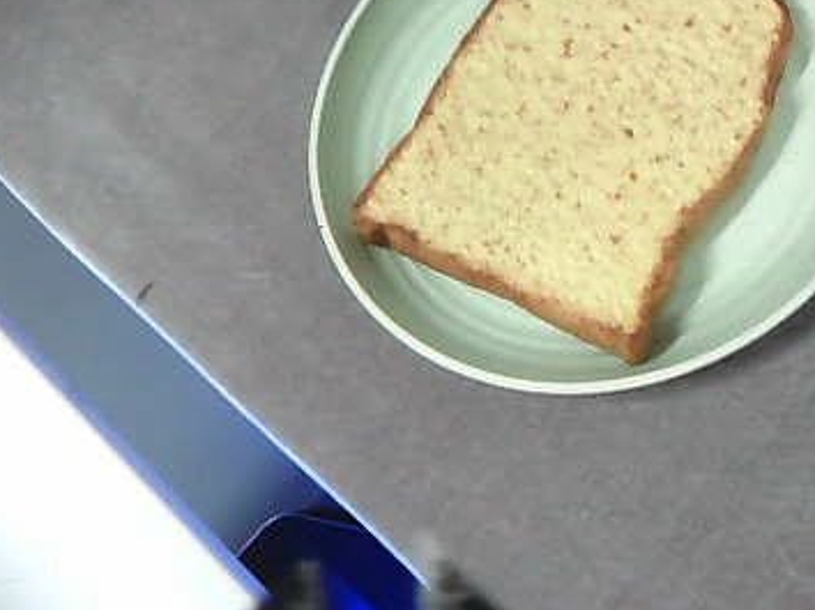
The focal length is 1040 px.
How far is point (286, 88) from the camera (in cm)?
42.9
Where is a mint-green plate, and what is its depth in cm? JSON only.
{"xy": [809, 194], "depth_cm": 34.4}
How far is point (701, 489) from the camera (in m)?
0.34
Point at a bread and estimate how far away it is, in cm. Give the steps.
Pixel: (599, 109)
Edge pixels: (456, 50), (725, 192)
Span in the image = sqrt((725 - 456)^2 + (192 - 50)^2) = 304 px
Real span ≈ 11.1 cm
Distance = focal length * real span / span in the image = 1040 * 11.1 / 304 = 38.0 cm
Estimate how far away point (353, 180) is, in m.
0.39
